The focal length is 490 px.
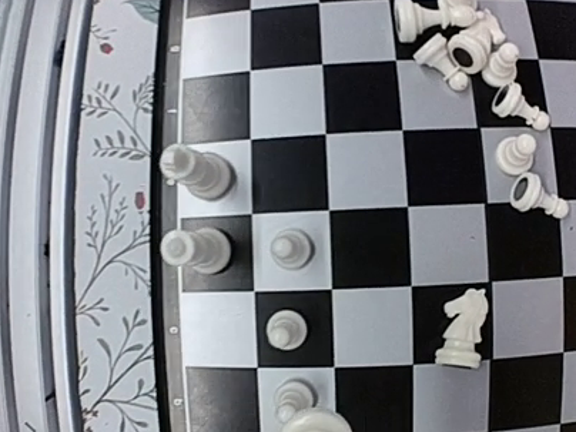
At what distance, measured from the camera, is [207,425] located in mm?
192

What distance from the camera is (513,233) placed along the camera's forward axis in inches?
7.11

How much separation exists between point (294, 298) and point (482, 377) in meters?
0.083

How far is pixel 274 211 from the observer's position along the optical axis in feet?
0.646

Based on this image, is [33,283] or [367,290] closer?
[367,290]

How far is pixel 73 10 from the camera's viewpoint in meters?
0.244

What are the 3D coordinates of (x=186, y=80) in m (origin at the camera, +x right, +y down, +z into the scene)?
(-0.046, -0.061, 0.210)

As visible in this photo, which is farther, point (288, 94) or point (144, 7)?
point (144, 7)

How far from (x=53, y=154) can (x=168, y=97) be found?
0.267 ft

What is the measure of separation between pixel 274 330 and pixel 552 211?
12.0cm

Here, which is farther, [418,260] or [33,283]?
[33,283]

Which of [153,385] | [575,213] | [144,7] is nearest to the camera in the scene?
[575,213]

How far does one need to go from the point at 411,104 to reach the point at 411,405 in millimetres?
122

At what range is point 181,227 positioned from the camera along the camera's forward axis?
202 mm

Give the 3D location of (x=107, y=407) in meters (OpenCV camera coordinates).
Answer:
(-0.090, 0.094, 0.216)

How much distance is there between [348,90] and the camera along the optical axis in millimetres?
198

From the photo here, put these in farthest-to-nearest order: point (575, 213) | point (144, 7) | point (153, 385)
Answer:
point (144, 7) → point (153, 385) → point (575, 213)

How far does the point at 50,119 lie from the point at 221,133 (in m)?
0.109

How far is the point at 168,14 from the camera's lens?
0.707 feet

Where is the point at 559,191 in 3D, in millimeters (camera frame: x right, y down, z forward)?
(112, -11, 179)

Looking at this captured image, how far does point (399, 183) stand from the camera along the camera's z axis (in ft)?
0.624

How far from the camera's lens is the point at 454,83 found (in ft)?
0.610

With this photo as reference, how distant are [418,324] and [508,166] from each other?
0.072 m
